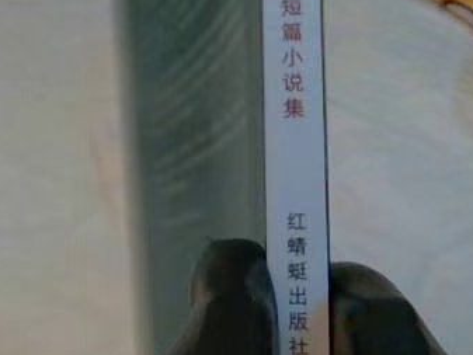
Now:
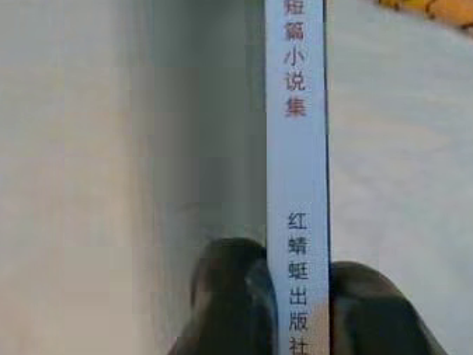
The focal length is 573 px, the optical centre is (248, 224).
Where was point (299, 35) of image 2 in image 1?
moved
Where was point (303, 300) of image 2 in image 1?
moved
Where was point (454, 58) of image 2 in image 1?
[419, 36]
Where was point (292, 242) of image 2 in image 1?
moved
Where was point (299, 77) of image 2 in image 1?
moved
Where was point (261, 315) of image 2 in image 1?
on the gripper
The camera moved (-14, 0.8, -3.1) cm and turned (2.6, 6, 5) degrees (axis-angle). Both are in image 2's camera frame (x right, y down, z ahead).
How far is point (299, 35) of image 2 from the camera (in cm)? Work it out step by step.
Same point in image 1: it moved, so can't triangulate
Estimated depth ≈ 8.4 cm
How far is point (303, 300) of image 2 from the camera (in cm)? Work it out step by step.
Same point in image 1: it moved, so can't triangulate
Estimated depth ≈ 8.6 cm
